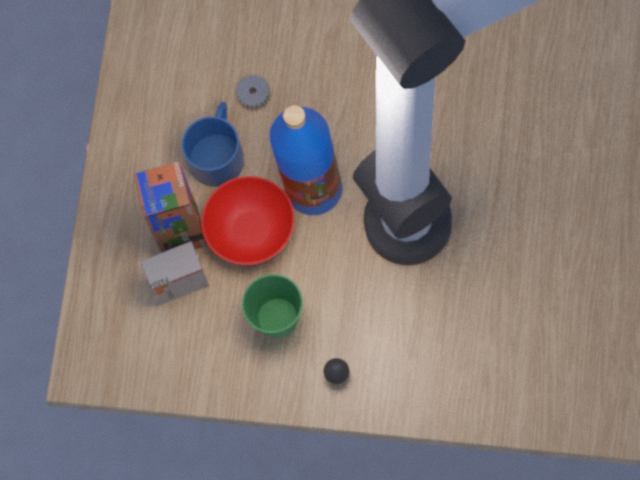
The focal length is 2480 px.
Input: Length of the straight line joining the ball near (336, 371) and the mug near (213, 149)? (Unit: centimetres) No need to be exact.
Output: Approximately 42 cm.
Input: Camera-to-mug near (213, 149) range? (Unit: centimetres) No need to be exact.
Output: Approximately 384 cm.
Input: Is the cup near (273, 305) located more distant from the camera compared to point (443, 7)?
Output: Yes.
